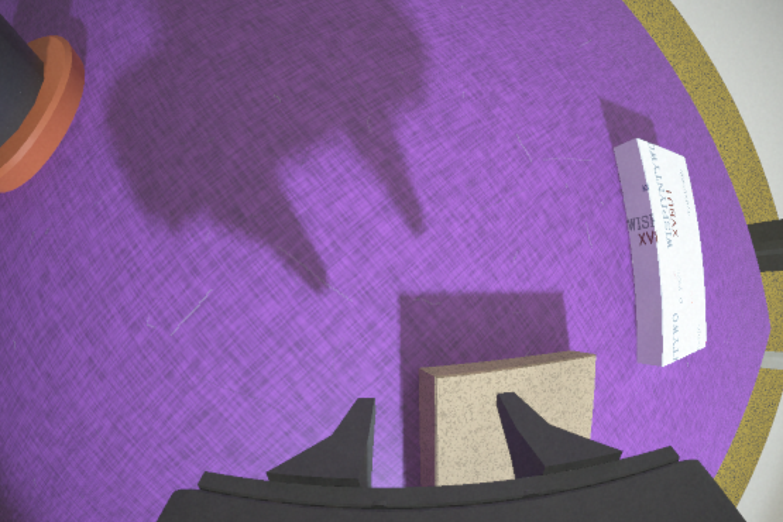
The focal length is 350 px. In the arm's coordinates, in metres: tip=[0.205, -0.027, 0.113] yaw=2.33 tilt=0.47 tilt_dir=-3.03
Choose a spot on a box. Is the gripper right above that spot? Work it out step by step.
Box: pixel (662, 253)
Where the gripper would land: (408, 381)
Gap right in the image ≈ 0.163 m
Gap up in the image ≈ 0.062 m
Image right, in the arm's axes = (cos(yaw), sin(yaw)) = (cos(2.33), sin(2.33)) = (-0.688, 0.725)
Image up, in the arm's axes = (-sin(yaw), cos(yaw)) = (-0.725, -0.688)
Move = gap right · image right + gap up · image up = 0.163 · (-0.688, 0.725) + 0.062 · (-0.725, -0.688) = (-0.157, 0.076) m
Target = tip + move = (0.205, -0.027) + (-0.157, 0.076) = (0.048, 0.049) m
Distance to move = √((-0.157)² + 0.076²) = 0.174 m
Lined up (within 0.02 m)? 0.174 ≥ 0.02, so no
